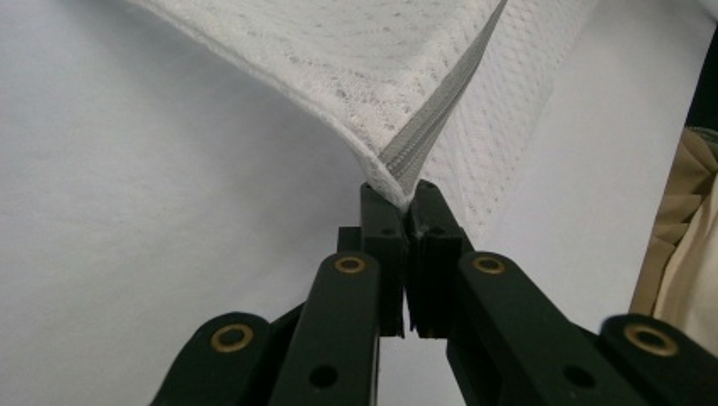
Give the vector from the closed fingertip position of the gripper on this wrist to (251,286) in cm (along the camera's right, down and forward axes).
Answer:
(-4.2, 2.3, 0.0)

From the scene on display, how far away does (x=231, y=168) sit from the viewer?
0.384 feet

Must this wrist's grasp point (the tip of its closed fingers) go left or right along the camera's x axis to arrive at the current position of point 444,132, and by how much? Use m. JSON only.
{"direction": "right", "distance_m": 0.026}

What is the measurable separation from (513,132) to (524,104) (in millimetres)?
20

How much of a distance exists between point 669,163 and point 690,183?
0.110ft

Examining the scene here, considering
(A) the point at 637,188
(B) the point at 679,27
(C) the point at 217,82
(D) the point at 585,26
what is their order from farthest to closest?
(B) the point at 679,27
(D) the point at 585,26
(A) the point at 637,188
(C) the point at 217,82

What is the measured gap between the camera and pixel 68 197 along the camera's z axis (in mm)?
98

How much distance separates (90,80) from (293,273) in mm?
83

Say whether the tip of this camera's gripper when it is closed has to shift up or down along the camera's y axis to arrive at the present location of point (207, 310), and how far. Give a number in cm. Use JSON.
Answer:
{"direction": "down", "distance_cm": 2.9}

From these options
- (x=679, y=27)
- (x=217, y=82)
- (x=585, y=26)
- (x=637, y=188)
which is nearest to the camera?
(x=217, y=82)

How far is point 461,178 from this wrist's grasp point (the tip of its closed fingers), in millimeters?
56

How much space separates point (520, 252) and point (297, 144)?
10.5 cm

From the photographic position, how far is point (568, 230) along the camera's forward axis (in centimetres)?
17.5

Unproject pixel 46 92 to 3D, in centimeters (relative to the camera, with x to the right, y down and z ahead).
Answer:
(-8.7, -3.1, 10.2)

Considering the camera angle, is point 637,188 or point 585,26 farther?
point 585,26

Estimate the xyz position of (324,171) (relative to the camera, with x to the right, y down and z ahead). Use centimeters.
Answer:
(-1.2, -1.1, 13.0)

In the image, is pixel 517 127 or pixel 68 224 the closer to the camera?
pixel 68 224

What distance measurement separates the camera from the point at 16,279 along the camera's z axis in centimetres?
9.0

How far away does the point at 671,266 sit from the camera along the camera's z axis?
0.215 meters

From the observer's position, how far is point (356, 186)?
0.133 meters

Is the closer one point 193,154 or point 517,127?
point 193,154

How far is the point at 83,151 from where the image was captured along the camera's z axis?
0.102 metres

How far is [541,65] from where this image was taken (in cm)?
19.8

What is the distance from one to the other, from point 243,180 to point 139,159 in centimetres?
3.0

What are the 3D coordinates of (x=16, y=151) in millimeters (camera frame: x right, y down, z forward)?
(-90, -14, 96)

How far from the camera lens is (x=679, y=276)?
21.3 centimetres

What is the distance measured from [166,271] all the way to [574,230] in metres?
0.175
